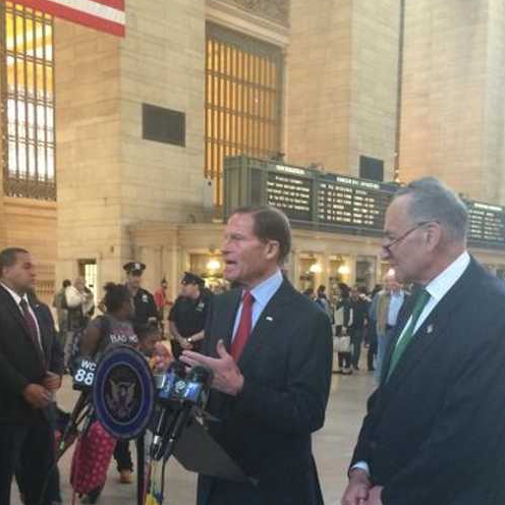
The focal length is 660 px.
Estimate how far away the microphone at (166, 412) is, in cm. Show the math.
Edges: (171, 365), (163, 457)
Physical size parallel to the image plane ~ 24.8 cm
Apparent size = sqrt((171 - 163)**2 + (457 - 365)**2) = 92 px
Depth = focal length * physical size / apparent size = 660 * 24.8 / 92 = 177.9 cm
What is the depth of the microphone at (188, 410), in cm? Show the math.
Edges: (185, 366), (190, 471)
Physical size parallel to the image plane ~ 27.9 cm
Apparent size = sqrt((190 - 185)**2 + (471 - 366)**2) = 105 px
Depth = focal length * physical size / apparent size = 660 * 27.9 / 105 = 175.4 cm
